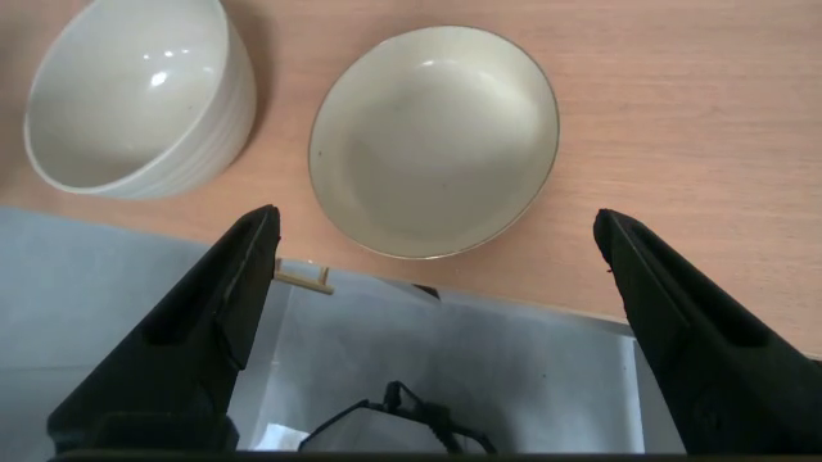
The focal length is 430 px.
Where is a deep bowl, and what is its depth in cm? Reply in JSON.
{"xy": [135, 95], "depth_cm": 30.3}
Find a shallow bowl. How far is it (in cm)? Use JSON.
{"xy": [437, 141], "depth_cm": 26.5}
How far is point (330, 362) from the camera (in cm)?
104.6
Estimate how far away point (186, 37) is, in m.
0.288
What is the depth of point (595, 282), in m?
0.217
